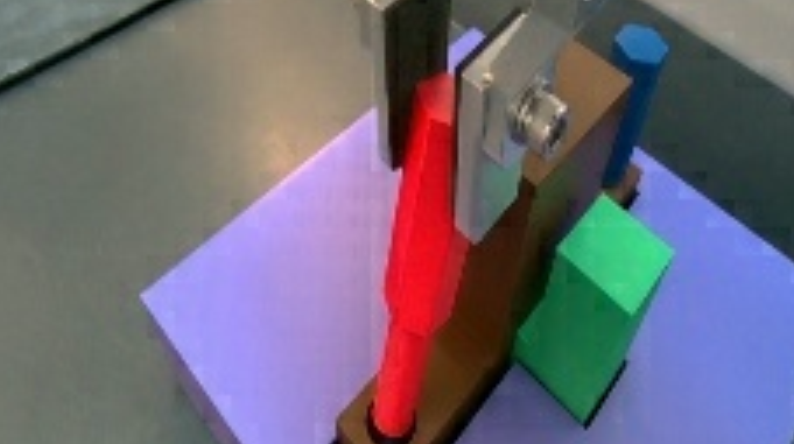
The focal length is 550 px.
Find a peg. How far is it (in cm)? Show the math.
Pixel: (417, 274)
Endpoints: (391, 258), (464, 268)
Apparent size = √((464 - 391)² + (268 - 258)²) = 74 px
True size ≈ 2.2 cm
Distance = focal length · true size / apparent size = 550 · 2.2 / 74 = 16.4 cm
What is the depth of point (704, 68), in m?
0.333
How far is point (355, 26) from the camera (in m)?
0.431
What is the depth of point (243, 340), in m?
0.227
